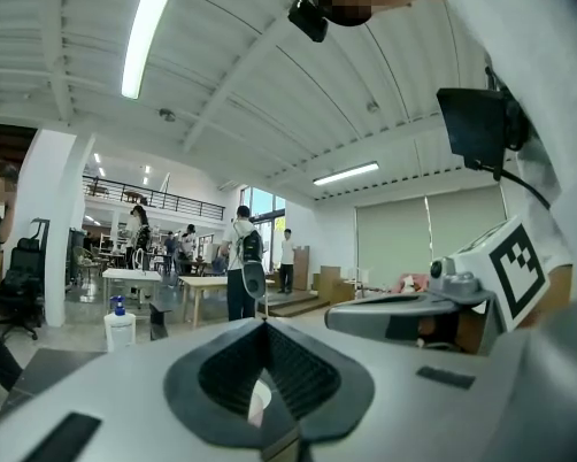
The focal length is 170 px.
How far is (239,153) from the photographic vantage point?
241.7cm

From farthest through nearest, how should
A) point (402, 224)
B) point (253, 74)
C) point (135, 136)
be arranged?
point (402, 224), point (135, 136), point (253, 74)

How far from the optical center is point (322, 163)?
2.614 metres

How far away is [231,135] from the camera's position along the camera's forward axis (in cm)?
195.7

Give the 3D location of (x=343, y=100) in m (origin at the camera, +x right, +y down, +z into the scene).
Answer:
(0.578, -1.301, 1.499)

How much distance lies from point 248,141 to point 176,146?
42.06 inches

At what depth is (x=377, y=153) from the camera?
225.8 cm

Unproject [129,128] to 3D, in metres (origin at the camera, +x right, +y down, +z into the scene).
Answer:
(-2.074, -1.423, 1.547)

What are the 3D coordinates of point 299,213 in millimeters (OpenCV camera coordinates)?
(262, -423, 4111)

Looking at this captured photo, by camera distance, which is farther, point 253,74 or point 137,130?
point 137,130

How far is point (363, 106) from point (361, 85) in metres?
0.260

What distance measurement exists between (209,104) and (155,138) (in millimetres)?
1042

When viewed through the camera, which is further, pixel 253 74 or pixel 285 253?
pixel 285 253

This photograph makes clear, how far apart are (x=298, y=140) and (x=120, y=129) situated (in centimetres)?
240.9

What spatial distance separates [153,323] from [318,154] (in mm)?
2614

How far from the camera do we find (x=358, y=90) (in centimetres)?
135.7

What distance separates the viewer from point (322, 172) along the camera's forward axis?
2879 millimetres

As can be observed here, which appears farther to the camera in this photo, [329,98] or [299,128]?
[299,128]

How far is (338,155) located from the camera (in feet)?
7.841

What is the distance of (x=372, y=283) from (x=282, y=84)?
3.340 metres

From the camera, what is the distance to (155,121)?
1.577 m

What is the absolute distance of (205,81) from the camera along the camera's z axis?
1.226 m

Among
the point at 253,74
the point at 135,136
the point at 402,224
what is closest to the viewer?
the point at 253,74
